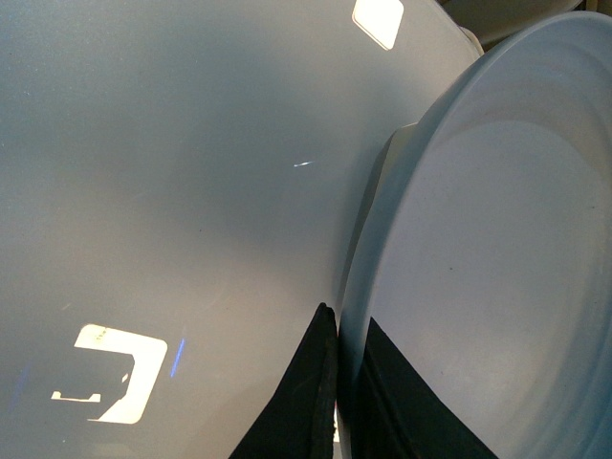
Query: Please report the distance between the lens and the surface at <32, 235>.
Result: It's about 10.3 inches away.
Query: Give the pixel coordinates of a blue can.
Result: I don't see a blue can.
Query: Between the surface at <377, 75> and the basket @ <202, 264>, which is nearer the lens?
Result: I don't see the basket anywhere in the frame.
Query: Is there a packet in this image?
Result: No.
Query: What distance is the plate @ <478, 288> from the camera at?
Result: About 5.5 inches.
